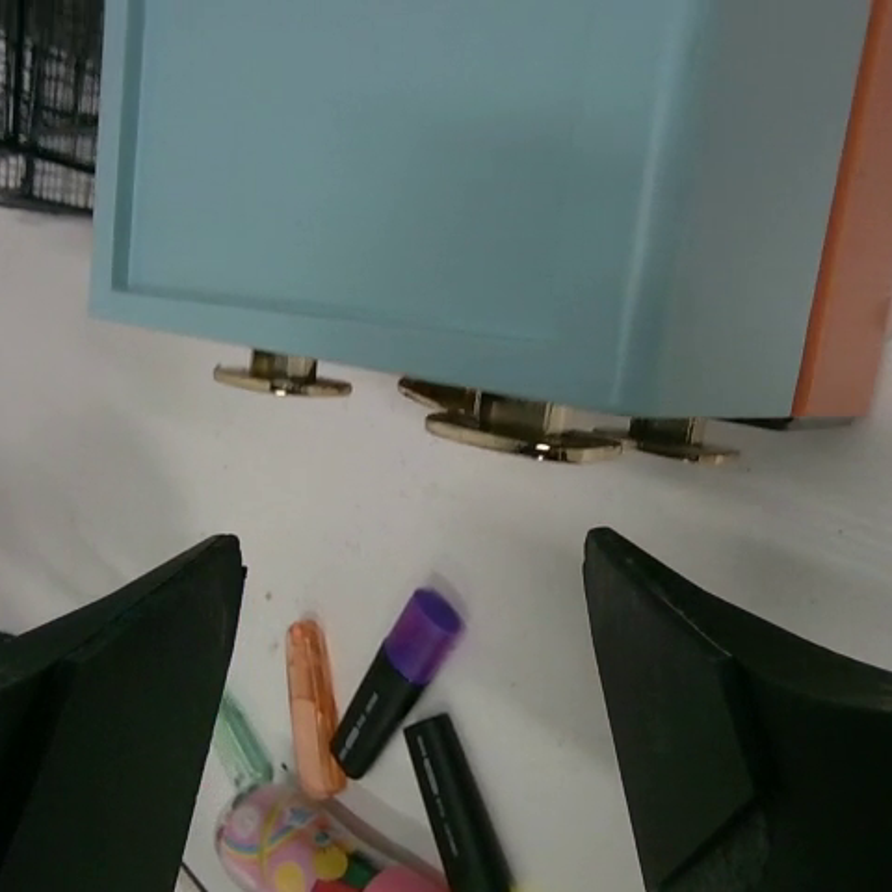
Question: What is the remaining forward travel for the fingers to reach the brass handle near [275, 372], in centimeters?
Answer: 5.6 cm

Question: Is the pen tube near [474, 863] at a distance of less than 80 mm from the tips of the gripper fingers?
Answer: No

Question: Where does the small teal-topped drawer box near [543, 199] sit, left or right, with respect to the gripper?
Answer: Right

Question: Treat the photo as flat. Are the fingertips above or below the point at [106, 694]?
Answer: Above

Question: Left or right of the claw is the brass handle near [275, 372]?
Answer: Left

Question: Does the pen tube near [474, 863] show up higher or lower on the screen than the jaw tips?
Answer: Lower

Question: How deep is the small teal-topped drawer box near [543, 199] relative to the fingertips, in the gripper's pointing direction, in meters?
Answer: 0.013 m

